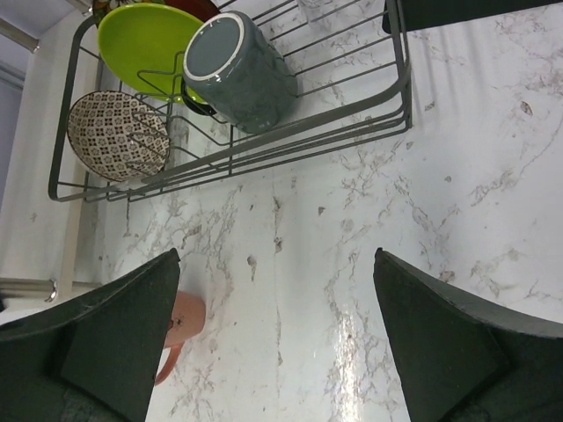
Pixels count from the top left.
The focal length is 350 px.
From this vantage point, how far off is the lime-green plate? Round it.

37 cm

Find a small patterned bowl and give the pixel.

(119, 137)

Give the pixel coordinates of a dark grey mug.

(242, 70)

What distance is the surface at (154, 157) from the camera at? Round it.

45 cm

